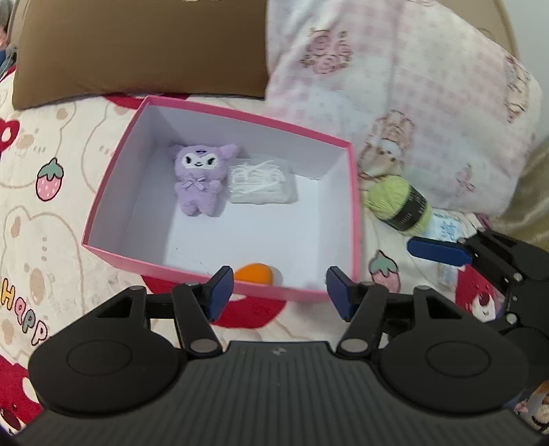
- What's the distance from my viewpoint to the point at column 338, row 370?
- 5.2 centimetres
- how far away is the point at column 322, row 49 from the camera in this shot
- 30.5 centimetres
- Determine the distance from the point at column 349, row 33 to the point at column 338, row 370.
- 37.9 centimetres
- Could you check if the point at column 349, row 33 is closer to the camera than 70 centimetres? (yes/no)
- yes
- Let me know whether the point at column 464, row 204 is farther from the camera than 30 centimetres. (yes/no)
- yes
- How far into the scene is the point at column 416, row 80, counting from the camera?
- 32.7 centimetres
